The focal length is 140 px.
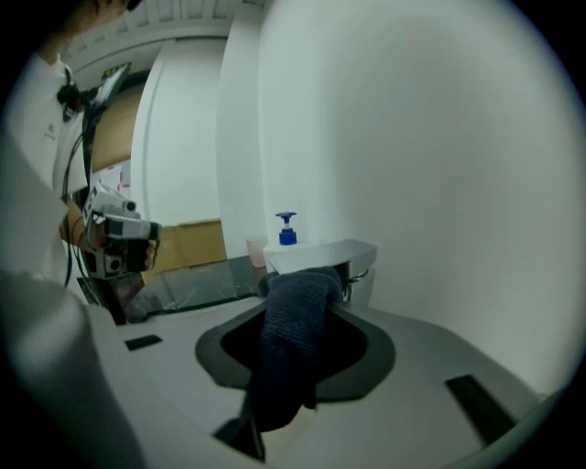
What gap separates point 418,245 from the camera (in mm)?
123

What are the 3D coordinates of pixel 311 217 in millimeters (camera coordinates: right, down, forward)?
(41, -32, 316)

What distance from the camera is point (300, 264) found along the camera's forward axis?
110mm

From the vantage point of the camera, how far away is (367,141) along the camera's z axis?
155 mm

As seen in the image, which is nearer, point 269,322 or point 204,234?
point 269,322

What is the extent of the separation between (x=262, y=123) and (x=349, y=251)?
679mm

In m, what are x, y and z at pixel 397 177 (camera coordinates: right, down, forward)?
(0.119, -0.062, 0.132)

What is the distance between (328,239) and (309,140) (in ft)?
0.73

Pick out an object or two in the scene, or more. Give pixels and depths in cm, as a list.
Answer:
- cloth [295,335]: 6.4 cm
- faucet [321,256]: 12.2 cm

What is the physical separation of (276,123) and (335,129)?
0.32 meters

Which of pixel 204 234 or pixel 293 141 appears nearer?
pixel 293 141

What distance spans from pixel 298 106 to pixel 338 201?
0.28 meters

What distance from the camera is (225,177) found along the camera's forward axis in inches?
21.67

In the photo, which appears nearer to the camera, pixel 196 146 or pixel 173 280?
pixel 173 280

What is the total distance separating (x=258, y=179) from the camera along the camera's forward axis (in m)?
0.61

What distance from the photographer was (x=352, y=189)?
19.9cm

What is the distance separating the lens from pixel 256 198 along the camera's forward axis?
0.62 m

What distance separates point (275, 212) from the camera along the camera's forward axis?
0.52m
